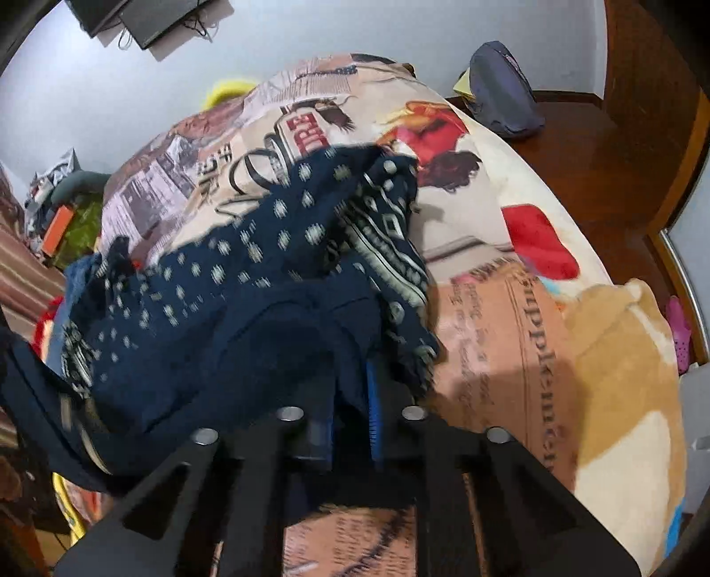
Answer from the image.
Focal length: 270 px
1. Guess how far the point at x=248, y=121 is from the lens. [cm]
35.9
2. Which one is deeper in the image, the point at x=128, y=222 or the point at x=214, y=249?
point at x=128, y=222
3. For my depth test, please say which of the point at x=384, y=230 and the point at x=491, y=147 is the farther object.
point at x=491, y=147
